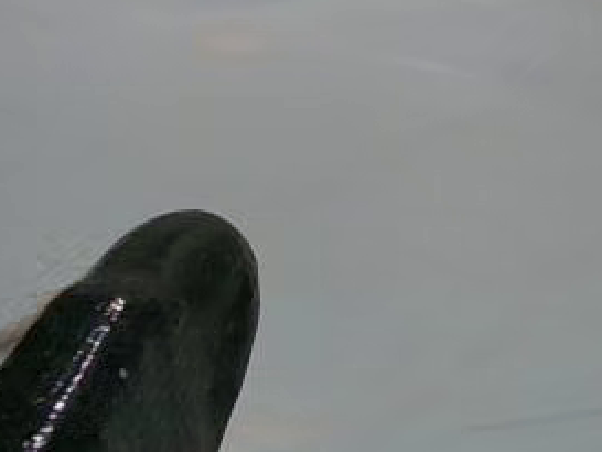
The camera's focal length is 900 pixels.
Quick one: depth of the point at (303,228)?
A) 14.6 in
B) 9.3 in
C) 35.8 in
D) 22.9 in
A)

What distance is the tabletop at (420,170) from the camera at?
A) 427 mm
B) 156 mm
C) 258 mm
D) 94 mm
A)

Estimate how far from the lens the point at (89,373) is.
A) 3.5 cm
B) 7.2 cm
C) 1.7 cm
B)

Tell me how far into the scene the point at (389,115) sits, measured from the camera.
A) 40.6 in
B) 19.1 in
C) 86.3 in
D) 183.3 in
B)

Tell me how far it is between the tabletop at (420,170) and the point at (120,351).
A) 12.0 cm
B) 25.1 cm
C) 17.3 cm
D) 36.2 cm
D)

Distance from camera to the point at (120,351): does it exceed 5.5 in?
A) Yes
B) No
B)

